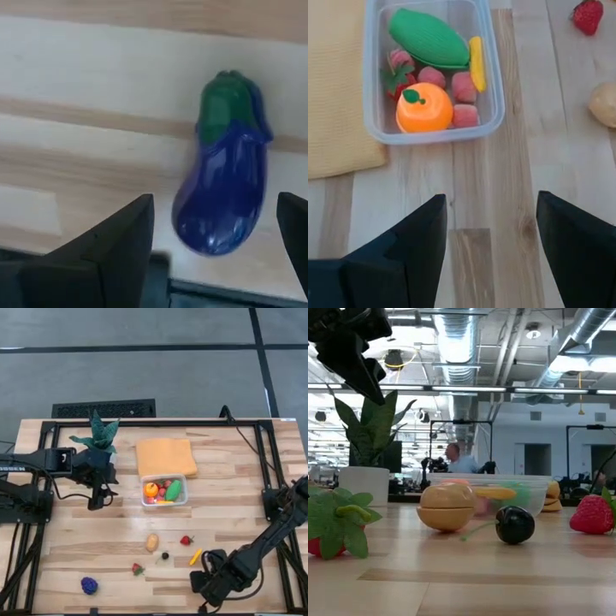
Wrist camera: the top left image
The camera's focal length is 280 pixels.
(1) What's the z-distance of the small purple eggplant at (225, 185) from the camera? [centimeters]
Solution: 10.1 centimeters
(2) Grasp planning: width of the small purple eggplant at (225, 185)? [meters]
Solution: 0.027 meters
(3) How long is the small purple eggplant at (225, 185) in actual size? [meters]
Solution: 0.070 meters
